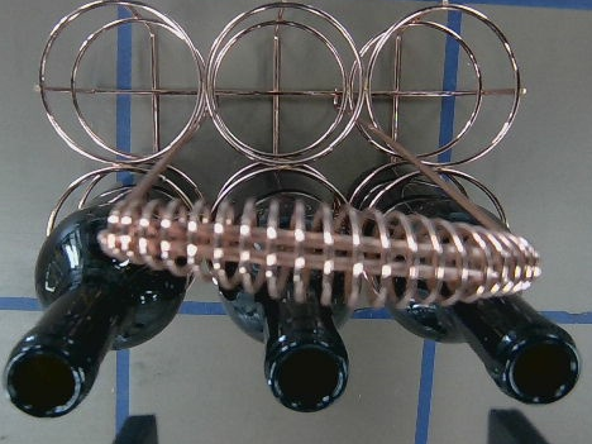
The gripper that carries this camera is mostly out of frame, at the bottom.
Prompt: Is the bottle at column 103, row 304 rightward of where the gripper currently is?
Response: no

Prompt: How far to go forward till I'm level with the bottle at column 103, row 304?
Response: approximately 2.2 inches

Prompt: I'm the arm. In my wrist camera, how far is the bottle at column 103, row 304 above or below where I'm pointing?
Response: up: 0.8 inches

